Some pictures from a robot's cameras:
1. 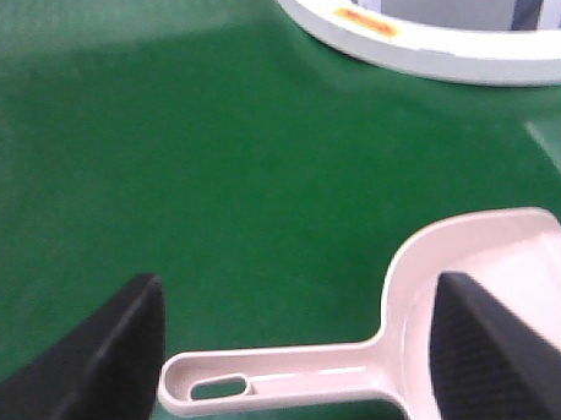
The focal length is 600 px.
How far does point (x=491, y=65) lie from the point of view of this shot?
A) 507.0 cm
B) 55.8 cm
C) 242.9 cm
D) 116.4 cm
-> B
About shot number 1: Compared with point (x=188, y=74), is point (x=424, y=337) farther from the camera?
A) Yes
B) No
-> B
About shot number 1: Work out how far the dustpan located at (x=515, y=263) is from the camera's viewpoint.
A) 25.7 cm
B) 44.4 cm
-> B
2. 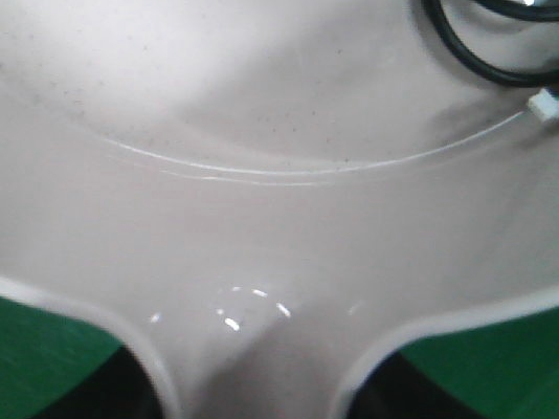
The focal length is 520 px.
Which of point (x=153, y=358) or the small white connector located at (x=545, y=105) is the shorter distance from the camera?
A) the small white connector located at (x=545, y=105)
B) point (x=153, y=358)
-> B
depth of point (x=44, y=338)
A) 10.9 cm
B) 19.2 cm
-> B
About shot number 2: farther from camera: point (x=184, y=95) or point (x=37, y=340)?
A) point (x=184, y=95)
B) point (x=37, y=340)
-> B
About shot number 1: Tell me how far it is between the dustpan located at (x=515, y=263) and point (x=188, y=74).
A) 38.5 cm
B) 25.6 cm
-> A
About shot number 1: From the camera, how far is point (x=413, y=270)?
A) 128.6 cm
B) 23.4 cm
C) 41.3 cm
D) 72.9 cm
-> C
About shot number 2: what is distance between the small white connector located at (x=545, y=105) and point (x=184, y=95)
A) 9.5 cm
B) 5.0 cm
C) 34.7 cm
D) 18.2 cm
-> A
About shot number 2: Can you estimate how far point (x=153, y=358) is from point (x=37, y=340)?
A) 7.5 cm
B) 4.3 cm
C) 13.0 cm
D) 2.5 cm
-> C
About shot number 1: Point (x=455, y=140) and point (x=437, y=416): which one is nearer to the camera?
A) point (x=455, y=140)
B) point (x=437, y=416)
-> B
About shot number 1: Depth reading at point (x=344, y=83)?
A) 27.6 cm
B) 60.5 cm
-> B
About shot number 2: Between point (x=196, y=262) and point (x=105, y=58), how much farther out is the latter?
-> 2.7 cm
